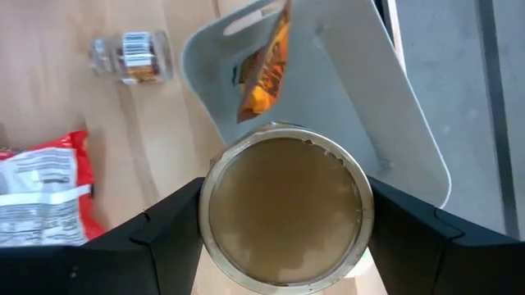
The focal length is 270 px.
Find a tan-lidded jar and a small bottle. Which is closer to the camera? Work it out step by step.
Tan-lidded jar: pixel (287, 205), depth ≈ 8.9 cm
Small bottle: pixel (130, 56), depth ≈ 20.1 cm
Depths: 8.9 < 20.1
Closer: tan-lidded jar
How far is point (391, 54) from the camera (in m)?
0.188
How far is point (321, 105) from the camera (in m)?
0.264
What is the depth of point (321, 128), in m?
0.265
